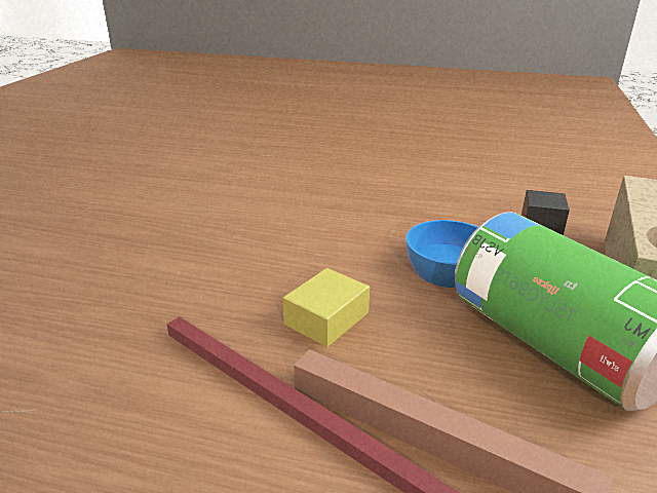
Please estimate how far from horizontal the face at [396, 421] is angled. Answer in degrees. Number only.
90

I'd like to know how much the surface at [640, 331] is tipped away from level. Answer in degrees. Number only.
45

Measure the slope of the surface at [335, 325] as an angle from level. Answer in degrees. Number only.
90

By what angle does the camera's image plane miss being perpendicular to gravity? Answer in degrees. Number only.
60

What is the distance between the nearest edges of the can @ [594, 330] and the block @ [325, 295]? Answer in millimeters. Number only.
54

